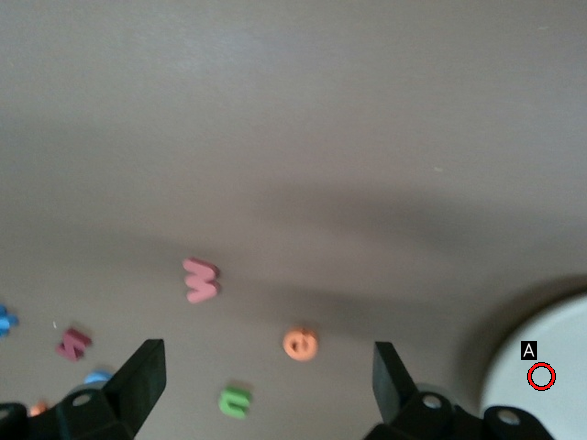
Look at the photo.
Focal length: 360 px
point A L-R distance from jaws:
Right by 8.2 in
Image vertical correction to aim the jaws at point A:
Down
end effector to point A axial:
4.3 in
